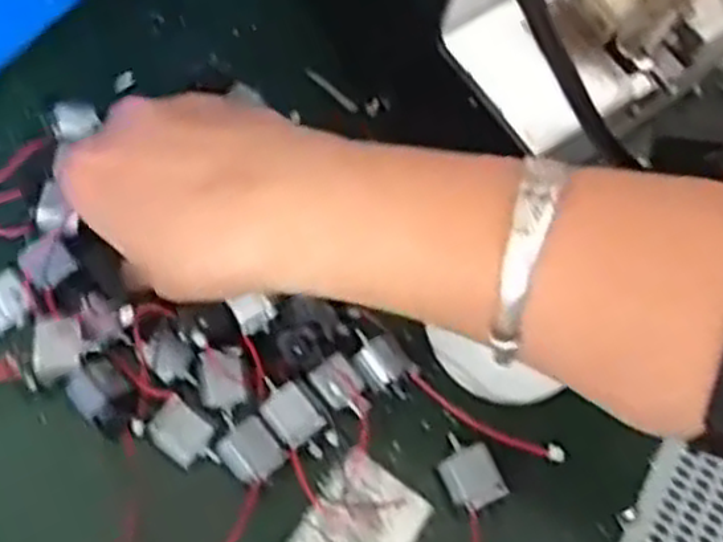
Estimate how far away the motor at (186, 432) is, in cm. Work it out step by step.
Endpoints: (156, 410), (210, 454)
Physical span ≈ 2.5 cm
Span in pixels = √((210 - 156)² + (454 - 410)²) = 70 px
Focal length ≈ 910 px
Depth = focal length · physical span / span in pixels = 910 · 2.5 / 70 = 32.5 cm
